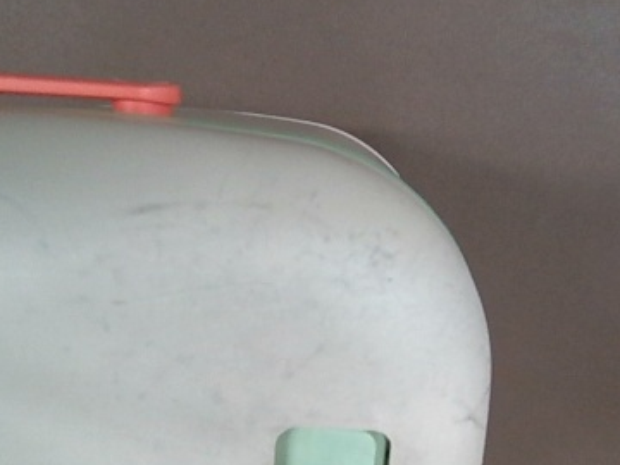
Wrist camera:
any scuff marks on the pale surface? Yes, there are dark scuffs and faint scratches on it.
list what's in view A scuffed pale case-like object with rounded corners, an orange-red handle-like bar on its top edge, a light green piece set into its face, and a plain brownish-grey background.
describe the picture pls A close-up of the rounded corner of a scuffed, pale grey case-like object with an orange-red bar on top and a mint green inset piece near the bottom, against a brownish-grey background.
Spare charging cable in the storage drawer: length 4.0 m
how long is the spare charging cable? 4.0 m
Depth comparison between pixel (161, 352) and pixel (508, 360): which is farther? Pixel (508, 360).
